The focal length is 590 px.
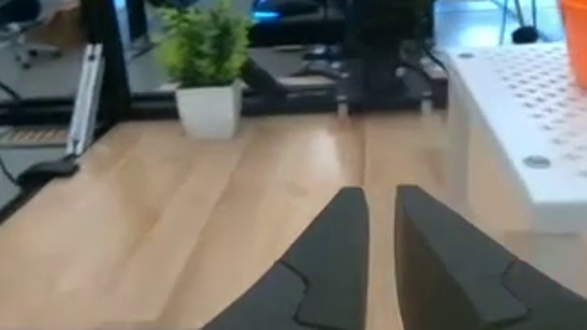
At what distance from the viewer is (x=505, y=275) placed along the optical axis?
2.81 inches

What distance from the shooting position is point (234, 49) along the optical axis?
65.3 centimetres

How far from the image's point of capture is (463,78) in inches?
12.87

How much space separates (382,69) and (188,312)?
0.431 m

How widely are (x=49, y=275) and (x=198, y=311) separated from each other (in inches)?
5.39

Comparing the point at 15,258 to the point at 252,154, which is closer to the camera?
the point at 15,258

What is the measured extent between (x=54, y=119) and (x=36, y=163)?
0.572 ft

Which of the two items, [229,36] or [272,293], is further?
[229,36]

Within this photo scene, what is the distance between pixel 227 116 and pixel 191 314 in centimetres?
31.2

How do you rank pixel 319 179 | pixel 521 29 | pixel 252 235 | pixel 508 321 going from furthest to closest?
pixel 521 29, pixel 319 179, pixel 252 235, pixel 508 321

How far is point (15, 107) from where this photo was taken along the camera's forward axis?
2.730 ft

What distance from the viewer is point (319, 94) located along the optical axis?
76.0 centimetres

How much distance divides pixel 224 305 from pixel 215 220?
121 millimetres

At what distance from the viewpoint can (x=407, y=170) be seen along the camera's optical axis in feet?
1.894

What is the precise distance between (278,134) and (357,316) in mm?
634

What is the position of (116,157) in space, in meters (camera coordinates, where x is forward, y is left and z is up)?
(0.680, 0.200, 0.009)

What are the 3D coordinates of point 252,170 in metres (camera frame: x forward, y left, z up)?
(0.612, 0.041, -0.005)

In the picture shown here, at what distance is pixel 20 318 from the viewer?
422 millimetres

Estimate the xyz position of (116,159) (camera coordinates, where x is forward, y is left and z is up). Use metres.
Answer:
(0.674, 0.199, 0.007)

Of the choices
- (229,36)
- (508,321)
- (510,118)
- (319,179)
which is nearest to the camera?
(508,321)

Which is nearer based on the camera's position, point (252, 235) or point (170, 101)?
point (252, 235)

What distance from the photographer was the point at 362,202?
0.321 feet

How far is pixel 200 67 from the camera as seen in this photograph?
2.126 ft
